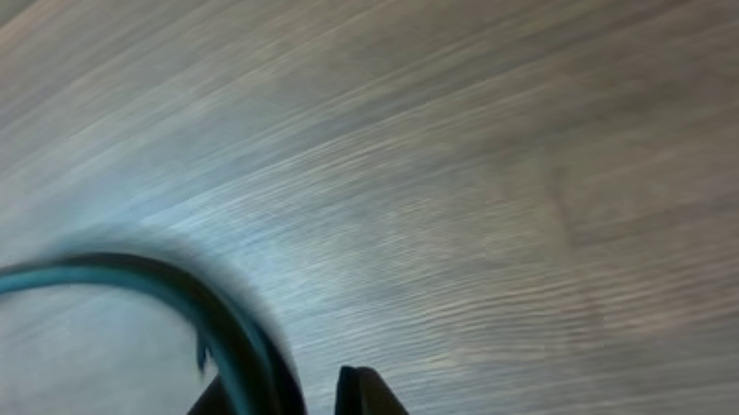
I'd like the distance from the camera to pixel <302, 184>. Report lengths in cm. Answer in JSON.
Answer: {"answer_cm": 38}
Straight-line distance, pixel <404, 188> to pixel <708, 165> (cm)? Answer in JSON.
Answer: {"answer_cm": 15}
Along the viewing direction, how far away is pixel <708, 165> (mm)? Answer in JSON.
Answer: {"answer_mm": 294}
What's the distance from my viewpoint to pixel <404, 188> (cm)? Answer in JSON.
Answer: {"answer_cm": 35}
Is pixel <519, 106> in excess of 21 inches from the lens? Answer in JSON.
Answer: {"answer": false}
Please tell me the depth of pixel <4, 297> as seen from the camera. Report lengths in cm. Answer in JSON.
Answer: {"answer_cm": 48}
